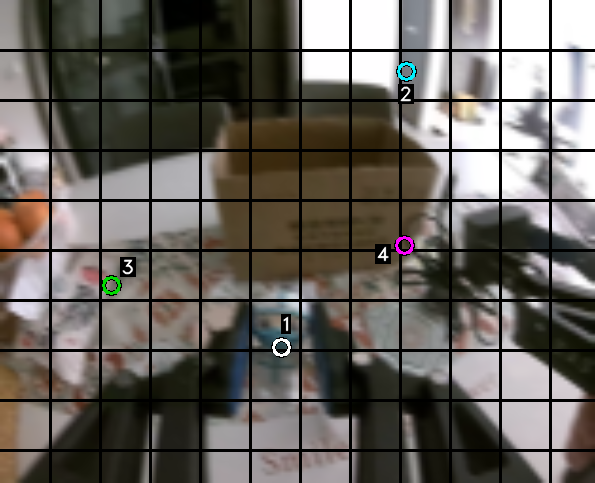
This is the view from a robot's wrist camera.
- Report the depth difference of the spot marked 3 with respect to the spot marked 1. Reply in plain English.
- The spot marked 3 sits 19.8 cm further back.
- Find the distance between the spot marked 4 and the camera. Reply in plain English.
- That's 32.0 cm.
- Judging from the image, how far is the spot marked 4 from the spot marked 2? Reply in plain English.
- That's roughly 377.2 cm.
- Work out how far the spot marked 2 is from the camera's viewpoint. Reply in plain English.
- Depth: 289.9 cm.
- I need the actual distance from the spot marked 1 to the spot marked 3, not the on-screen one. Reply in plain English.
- Straight line: 32.2 cm.
